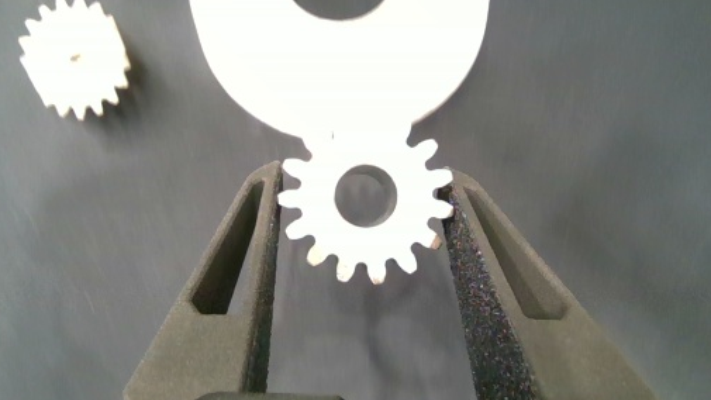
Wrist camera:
Input: How far would I have to move to get from the spot at (x=700, y=28) to the spot at (x=55, y=369) in a straight line? [cm]
Output: 34.2 cm
Input: i need the depth for the spot at (x=318, y=366)
[cm]
Output: 20.0 cm
Input: how far away is the spot at (x=476, y=230) from the camera in this shot
[cm]
Output: 9.7 cm
Input: depth from camera for the spot at (x=469, y=95)
[cm]
Output: 22.3 cm
Input: Is the spot at (x=89, y=133) out past 10 cm from the camera? Answer yes or no.
Output: yes
Input: How far apart are the spot at (x=469, y=95) and the spot at (x=476, y=230) in real space, point to point? [cm]
Output: 14.2 cm
